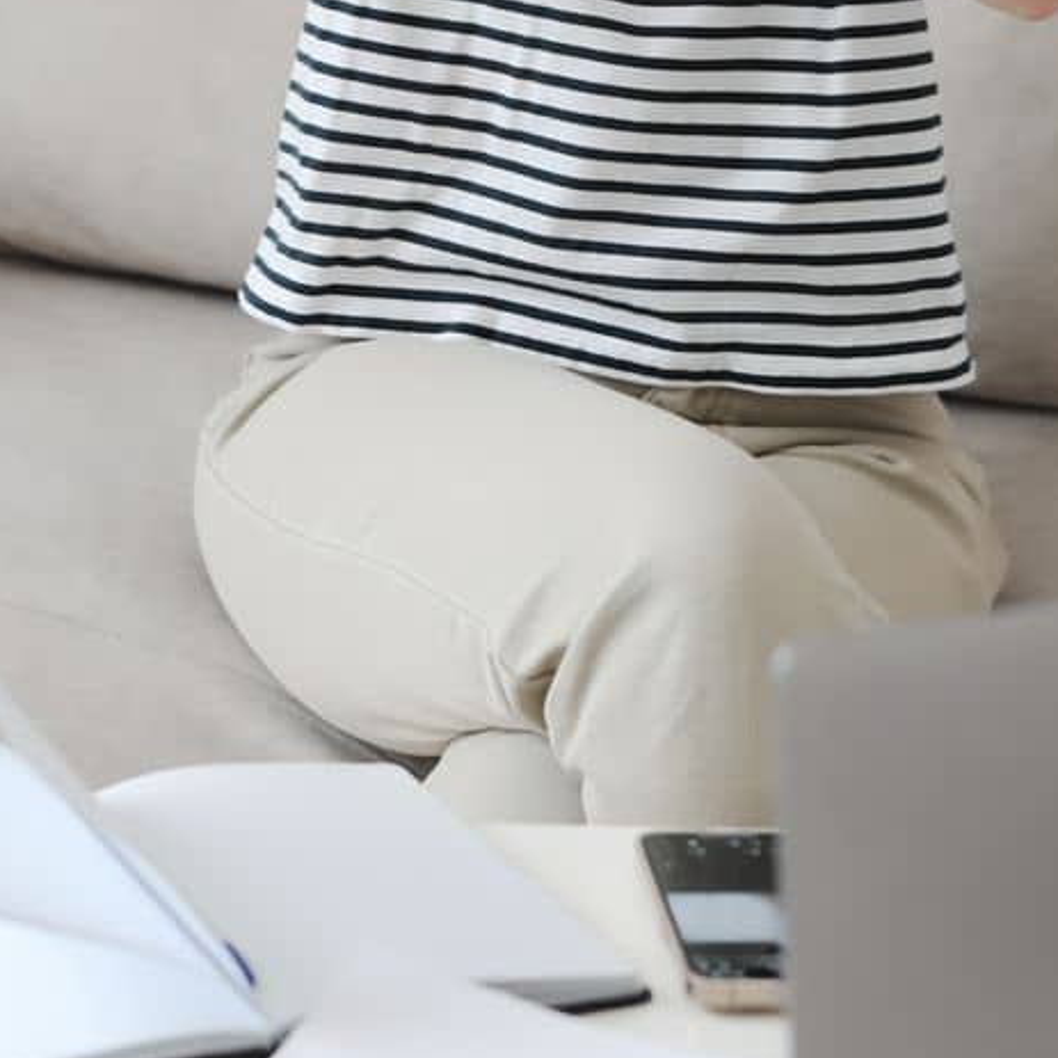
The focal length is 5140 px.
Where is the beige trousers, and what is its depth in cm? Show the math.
Pixel: (567, 565)
Opposite edges: (202, 535), (992, 586)
Apparent size = sqrt((992 - 202)**2 + (586 - 535)**2) = 792 px
Actual size ~ 32.8 cm
Depth = focal length * actual size / apparent size = 5140 * 32.8 / 792 = 212.9 cm
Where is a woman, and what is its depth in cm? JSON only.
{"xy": [622, 12], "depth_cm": 225.7}
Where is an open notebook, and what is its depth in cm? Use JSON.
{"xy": [122, 901], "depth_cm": 160.0}
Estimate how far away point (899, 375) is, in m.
2.258
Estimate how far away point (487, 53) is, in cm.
226.8
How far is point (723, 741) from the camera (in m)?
1.993
